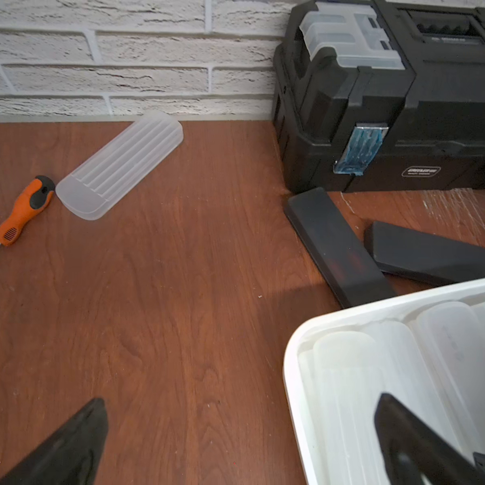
(1) Given the gripper's current pointing direction, how far ahead of the fingertips is the ribbed frosted pencil case at (x=119, y=166)?
a) 160.9 cm
b) 37.1 cm
c) 77.3 cm
Solution: b
(2) How much does the wrist need to advance for the fingertips to be even with the matte black flat pencil case at (x=336, y=247)?
a) 28.8 cm
b) 50.2 cm
c) 16.5 cm
d) 87.5 cm
Solution: a
(3) From the wrist camera view, is the ribbed frosted pencil case at (x=119, y=166) on the gripper's left side?
a) Yes
b) No
Solution: a
(4) How far does the matte black flat pencil case at (x=336, y=247) sit to either side of the jaws?
a) right 13.4 cm
b) left 13.4 cm
Solution: a
